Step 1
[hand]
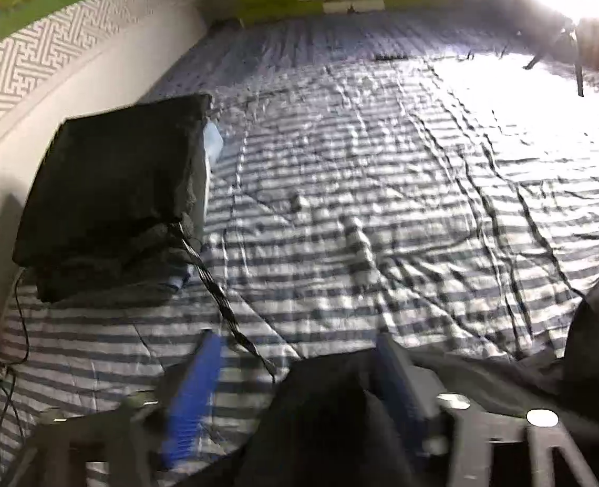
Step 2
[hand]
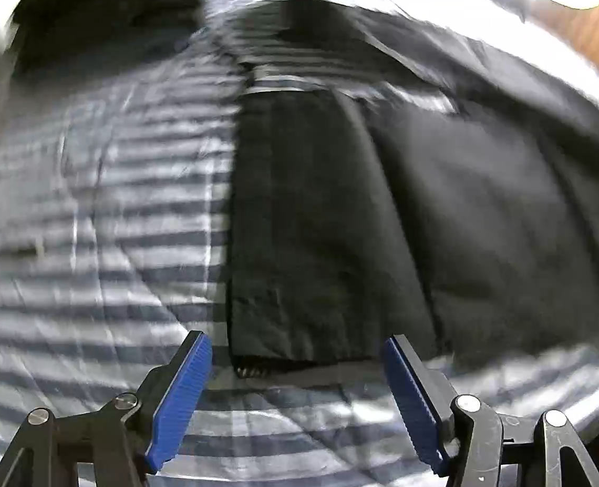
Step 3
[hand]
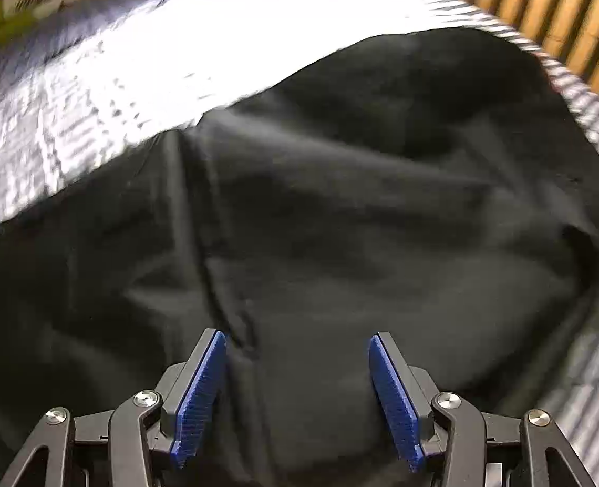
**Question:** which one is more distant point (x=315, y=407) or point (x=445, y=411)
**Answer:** Point (x=315, y=407)

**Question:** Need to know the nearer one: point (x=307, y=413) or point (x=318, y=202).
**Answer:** Point (x=307, y=413)

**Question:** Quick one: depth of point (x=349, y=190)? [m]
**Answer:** 0.167 m

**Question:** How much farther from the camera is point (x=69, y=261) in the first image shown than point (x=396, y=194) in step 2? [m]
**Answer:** 0.063 m

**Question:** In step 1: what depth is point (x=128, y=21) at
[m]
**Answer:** 0.661 m

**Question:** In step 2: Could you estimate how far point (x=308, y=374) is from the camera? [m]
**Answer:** 0.148 m

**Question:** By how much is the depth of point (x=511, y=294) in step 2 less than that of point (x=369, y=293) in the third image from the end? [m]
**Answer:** 0.096 m

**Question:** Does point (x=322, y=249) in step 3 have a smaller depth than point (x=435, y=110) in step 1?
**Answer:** Yes

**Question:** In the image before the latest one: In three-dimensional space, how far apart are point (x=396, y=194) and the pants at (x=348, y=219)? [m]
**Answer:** 0.041 m

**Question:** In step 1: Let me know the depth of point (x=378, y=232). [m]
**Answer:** 0.310 m

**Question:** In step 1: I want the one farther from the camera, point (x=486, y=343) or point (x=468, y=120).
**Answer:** Point (x=468, y=120)

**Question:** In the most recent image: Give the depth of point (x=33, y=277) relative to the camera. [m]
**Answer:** 0.147 m

